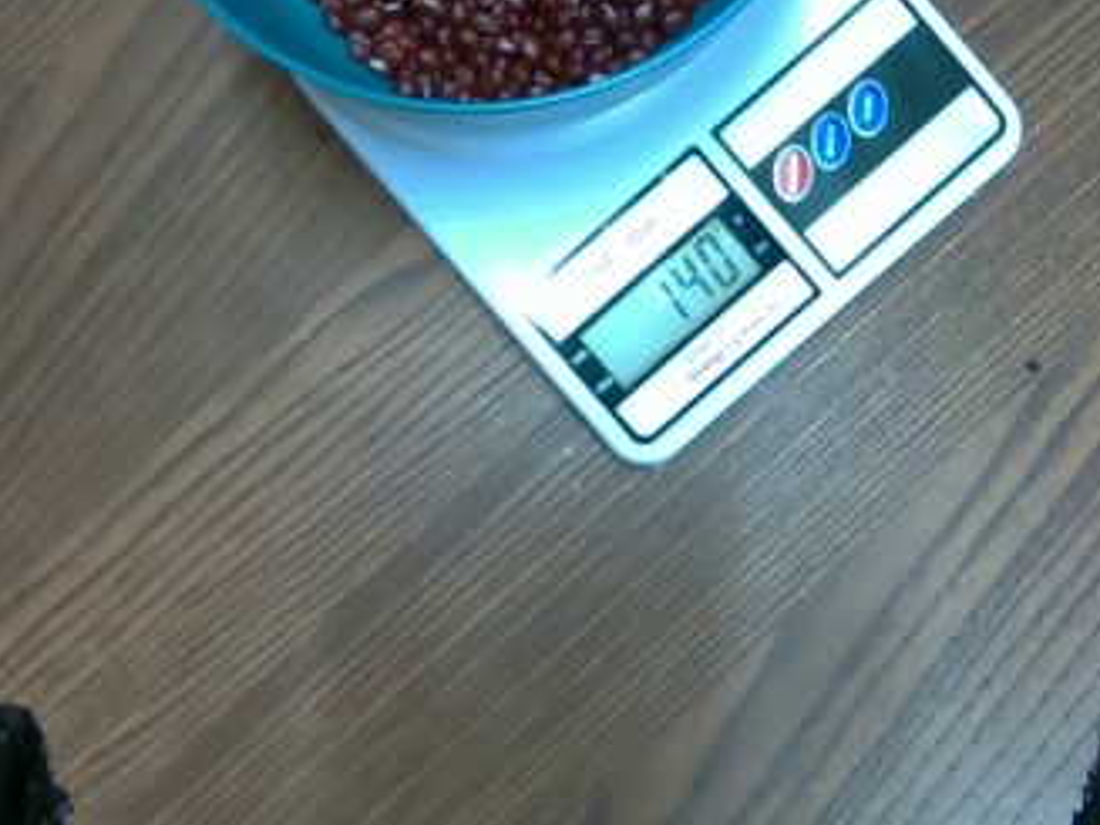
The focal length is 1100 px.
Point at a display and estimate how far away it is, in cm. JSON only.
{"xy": [701, 277], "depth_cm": 31.4}
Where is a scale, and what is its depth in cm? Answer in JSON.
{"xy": [664, 217], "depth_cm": 31.2}
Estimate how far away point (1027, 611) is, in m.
0.317
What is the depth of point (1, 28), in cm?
35.0
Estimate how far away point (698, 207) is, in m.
0.312
